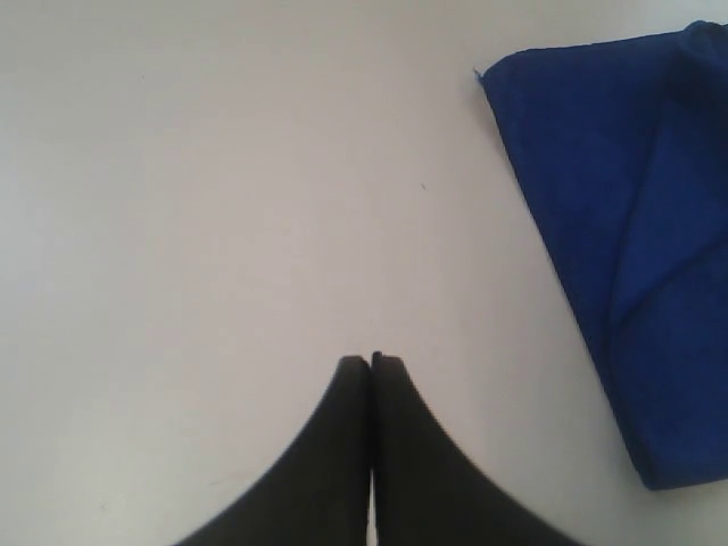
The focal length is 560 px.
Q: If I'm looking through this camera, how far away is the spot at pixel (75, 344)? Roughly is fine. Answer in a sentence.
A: The depth is 35cm.
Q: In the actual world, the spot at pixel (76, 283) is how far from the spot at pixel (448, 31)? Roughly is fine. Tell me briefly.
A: Around 36cm.
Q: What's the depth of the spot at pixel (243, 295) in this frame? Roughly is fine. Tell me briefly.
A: Roughly 37cm.
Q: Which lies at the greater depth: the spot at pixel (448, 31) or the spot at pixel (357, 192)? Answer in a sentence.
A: It's the spot at pixel (448, 31).
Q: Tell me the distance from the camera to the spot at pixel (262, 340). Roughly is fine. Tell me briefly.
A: Maybe 36cm.
